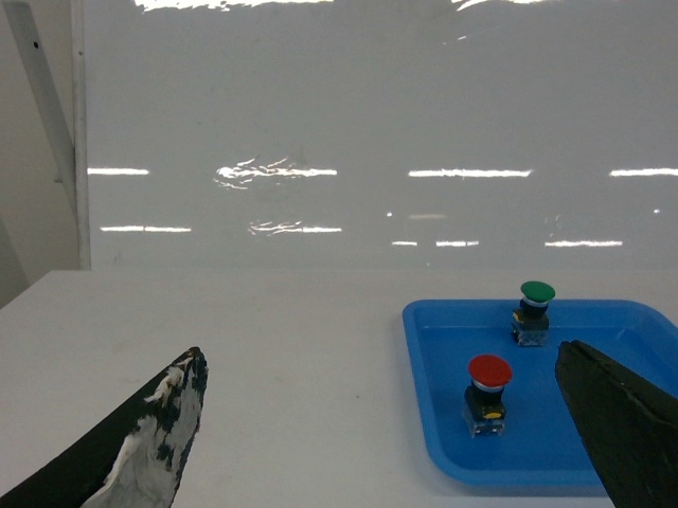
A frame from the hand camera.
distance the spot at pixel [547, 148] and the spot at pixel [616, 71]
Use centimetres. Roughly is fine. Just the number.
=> 16
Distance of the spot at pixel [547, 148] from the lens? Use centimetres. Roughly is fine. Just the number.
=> 68
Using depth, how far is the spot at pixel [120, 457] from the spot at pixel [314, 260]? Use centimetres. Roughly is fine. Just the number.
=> 64
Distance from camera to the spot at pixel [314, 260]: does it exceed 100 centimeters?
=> no
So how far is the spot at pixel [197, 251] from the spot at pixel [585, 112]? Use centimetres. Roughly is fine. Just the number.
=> 66
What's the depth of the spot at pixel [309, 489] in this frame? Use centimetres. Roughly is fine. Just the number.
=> 36
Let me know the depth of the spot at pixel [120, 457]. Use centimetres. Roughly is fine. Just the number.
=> 7
